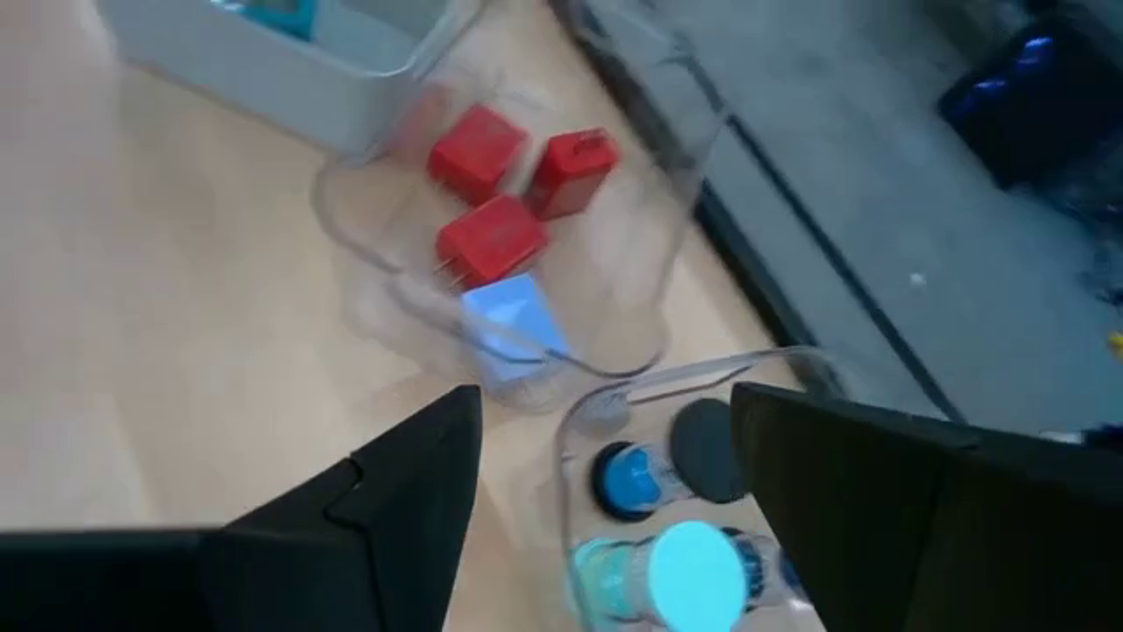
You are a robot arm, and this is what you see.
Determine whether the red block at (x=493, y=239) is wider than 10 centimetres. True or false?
False
